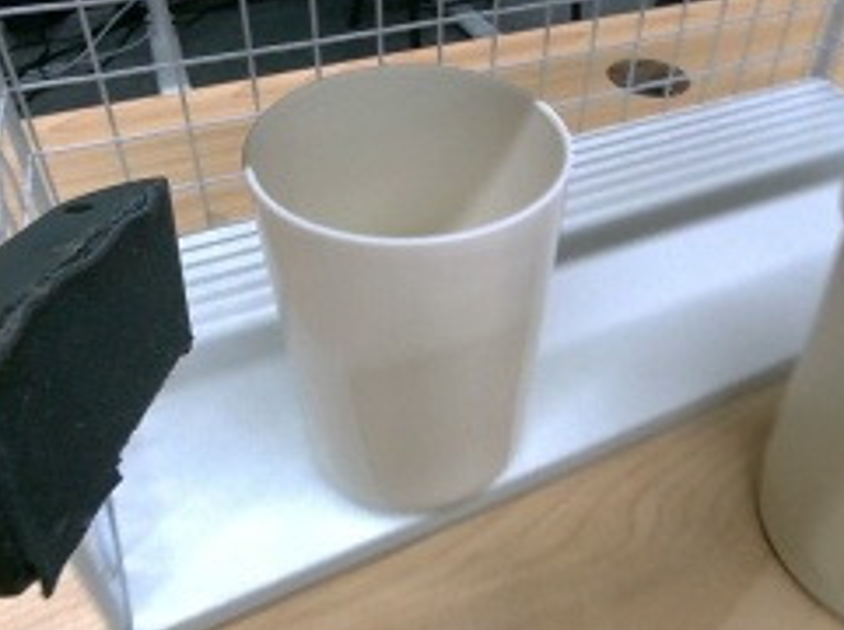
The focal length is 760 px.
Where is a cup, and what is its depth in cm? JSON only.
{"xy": [407, 159], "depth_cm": 20.5}
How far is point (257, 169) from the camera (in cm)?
16.9
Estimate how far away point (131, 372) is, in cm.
8.0
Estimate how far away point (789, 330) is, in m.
0.278
